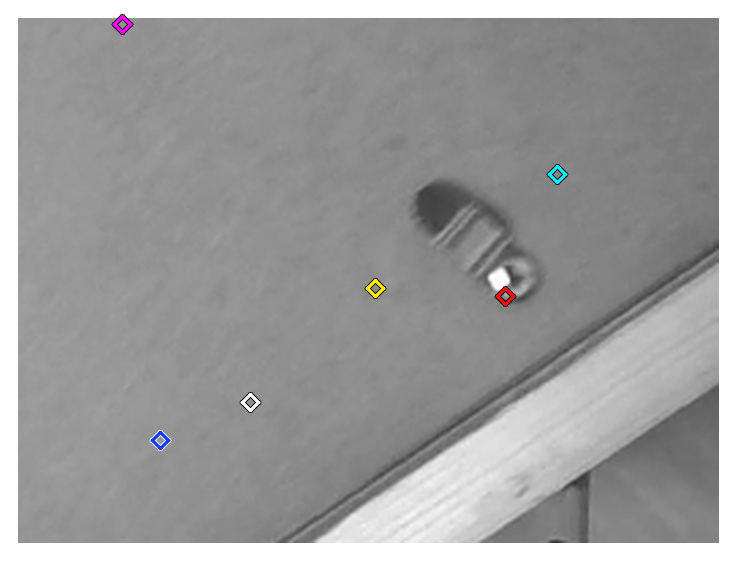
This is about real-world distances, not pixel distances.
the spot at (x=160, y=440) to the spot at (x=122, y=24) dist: 0.066 meters.
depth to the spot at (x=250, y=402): 0.176 meters.
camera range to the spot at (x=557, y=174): 0.164 meters.
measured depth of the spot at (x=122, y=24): 0.168 meters.
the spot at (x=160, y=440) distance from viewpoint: 0.179 meters.
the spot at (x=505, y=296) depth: 0.169 meters.
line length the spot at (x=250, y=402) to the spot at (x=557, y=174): 0.061 meters.
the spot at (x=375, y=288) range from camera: 0.171 meters.
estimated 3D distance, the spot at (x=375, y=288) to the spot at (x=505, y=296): 0.021 meters.
